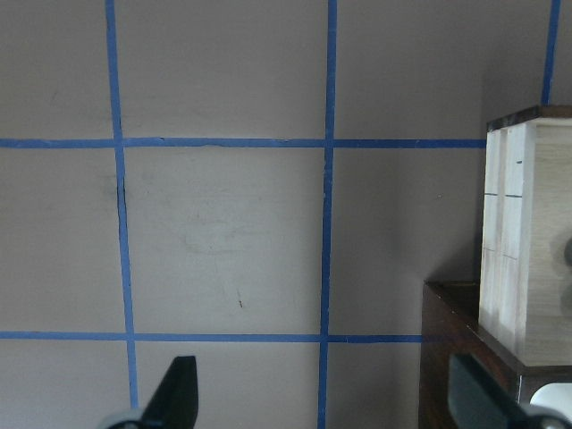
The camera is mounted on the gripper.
Distance of the point at (2, 349) relative to the dark brown cabinet @ (436, 365)? A rough figure will do.

53 centimetres.

Which of these two is further from the camera: the point at (37, 236), the point at (504, 147)?

The point at (37, 236).

In the actual world, the point at (306, 215) is how far from the point at (131, 14)? A rough figure will do.

29 centimetres.

What is the true 3D distance from the point at (37, 236) to the point at (24, 167)? A rough figure will do.

8 centimetres.

